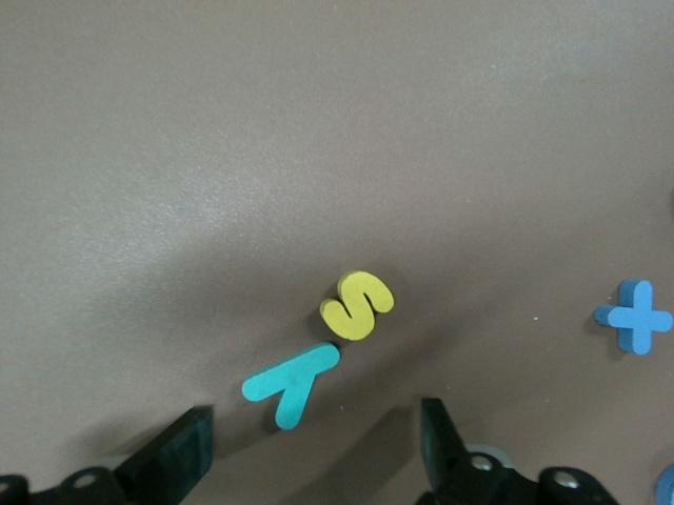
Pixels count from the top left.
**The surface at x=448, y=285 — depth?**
15.8cm or so.

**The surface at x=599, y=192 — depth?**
17.0cm or so.

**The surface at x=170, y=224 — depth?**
14.1cm or so.

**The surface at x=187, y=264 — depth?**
14.2cm or so.

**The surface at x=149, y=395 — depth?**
13.9cm or so.

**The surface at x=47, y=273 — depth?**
13.4cm or so.

